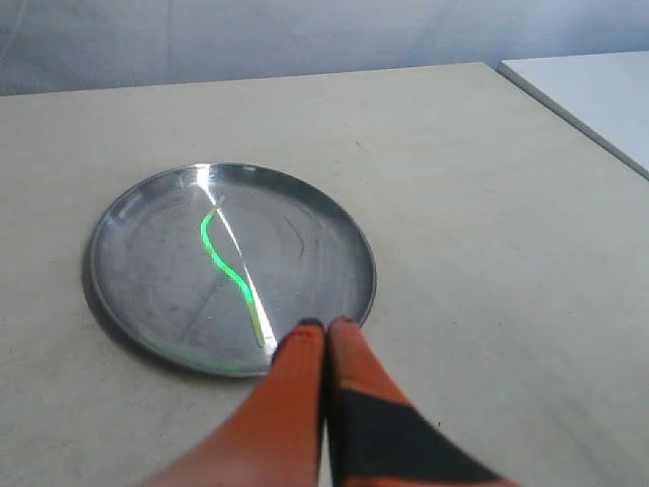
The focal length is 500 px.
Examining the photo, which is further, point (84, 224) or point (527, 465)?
point (84, 224)

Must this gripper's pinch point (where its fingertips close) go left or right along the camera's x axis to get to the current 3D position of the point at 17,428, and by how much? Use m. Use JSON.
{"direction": "left", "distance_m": 0.201}

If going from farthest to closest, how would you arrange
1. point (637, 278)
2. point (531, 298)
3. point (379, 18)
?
point (379, 18)
point (637, 278)
point (531, 298)

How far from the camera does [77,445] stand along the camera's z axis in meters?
0.331

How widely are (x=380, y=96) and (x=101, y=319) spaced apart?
56.3cm

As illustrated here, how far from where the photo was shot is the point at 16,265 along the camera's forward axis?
1.366ft

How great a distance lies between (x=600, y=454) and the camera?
16.86 inches

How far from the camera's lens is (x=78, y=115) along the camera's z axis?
57.9cm

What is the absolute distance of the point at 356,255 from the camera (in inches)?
20.05

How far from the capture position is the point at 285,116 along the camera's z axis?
0.693 meters

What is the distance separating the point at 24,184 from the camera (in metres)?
0.482

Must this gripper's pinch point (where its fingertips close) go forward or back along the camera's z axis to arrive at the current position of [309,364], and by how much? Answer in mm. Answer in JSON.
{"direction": "back", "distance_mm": 27}

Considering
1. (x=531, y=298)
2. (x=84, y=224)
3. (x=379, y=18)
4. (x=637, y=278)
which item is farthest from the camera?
(x=379, y=18)

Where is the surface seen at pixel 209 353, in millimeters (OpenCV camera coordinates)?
(-90, 105, 397)

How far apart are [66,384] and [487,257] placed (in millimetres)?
440

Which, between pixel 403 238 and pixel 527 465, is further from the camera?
pixel 403 238

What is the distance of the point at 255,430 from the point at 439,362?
413 millimetres

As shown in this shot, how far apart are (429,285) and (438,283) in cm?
1.3

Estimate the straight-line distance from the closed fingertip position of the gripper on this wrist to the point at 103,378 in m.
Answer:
0.306

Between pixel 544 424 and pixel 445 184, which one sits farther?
pixel 445 184

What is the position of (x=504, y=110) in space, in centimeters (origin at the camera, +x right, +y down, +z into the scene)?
(32.1, -19.7, 88.8)

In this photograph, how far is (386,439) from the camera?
0.229 ft

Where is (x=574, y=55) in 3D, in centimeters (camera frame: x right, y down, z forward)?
(65.6, -43.3, 131.7)

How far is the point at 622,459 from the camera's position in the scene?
1.410 feet

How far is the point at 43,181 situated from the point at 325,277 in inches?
11.43

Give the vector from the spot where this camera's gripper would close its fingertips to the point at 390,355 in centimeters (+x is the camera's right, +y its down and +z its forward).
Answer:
(5.9, 8.8, 32.7)

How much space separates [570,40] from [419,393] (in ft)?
3.892
